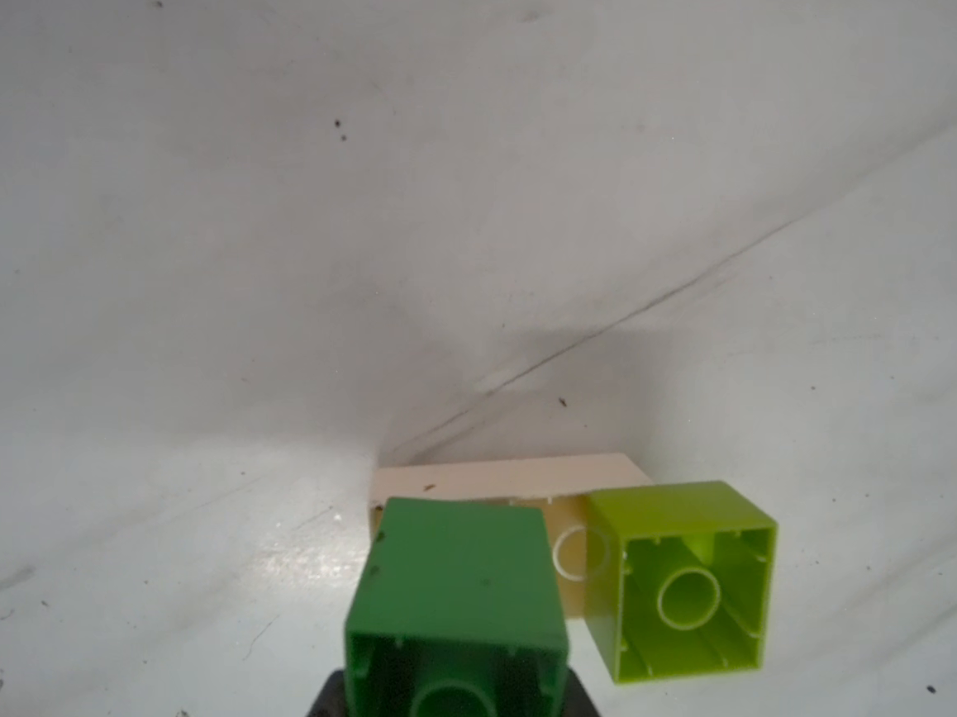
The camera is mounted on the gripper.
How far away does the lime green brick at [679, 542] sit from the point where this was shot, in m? I'd say 0.111 meters.
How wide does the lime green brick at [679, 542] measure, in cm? Best guess: 3.5 centimeters.
